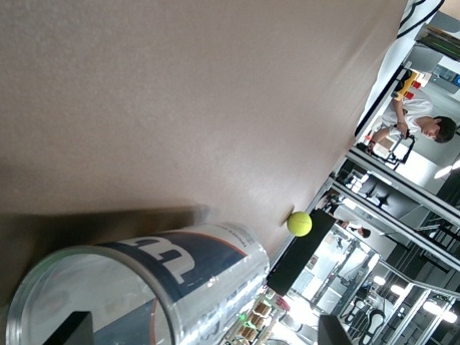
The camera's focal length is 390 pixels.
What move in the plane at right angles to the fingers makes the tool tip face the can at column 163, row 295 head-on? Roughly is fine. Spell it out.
two centimetres left / two centimetres up

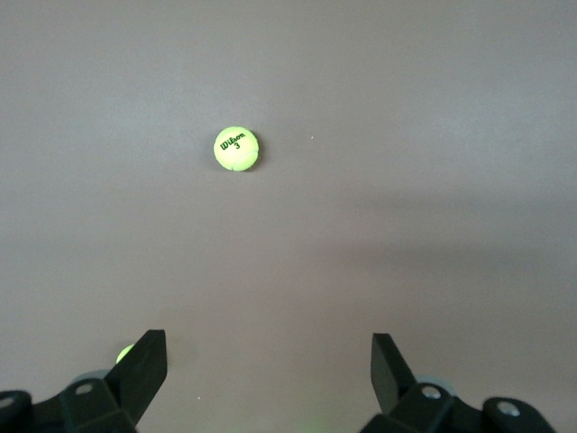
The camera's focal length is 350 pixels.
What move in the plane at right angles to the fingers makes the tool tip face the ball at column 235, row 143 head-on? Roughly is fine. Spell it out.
seven centimetres left / fifteen centimetres up

